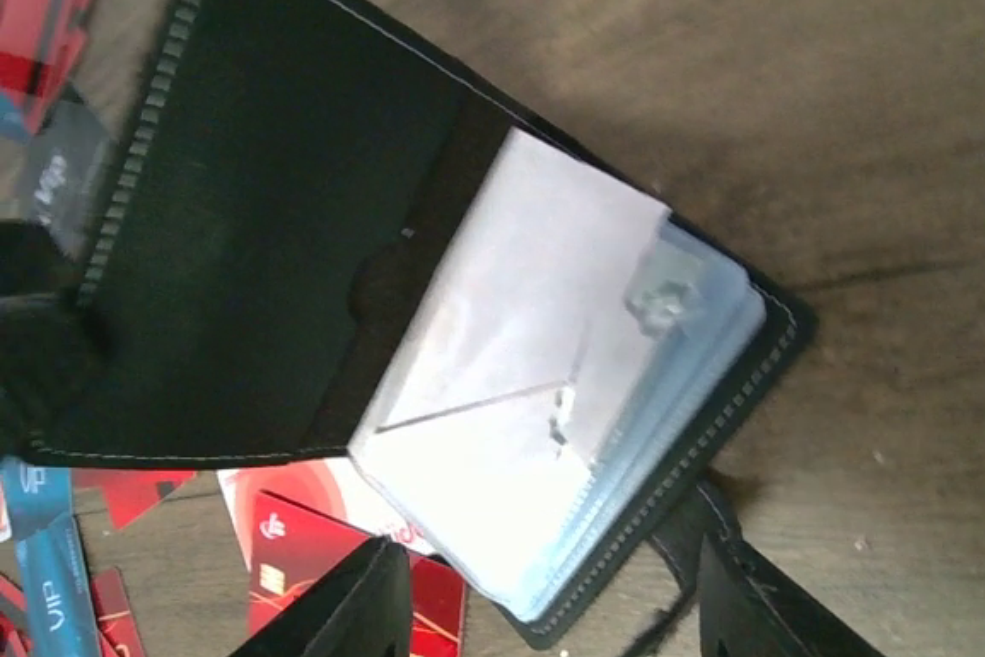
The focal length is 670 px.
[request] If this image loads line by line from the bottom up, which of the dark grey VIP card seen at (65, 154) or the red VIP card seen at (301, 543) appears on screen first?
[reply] The red VIP card
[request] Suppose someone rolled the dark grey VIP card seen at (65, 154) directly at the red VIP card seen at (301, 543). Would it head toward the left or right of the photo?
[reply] Right
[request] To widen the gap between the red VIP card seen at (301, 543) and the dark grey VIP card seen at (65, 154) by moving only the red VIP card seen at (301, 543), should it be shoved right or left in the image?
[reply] Right
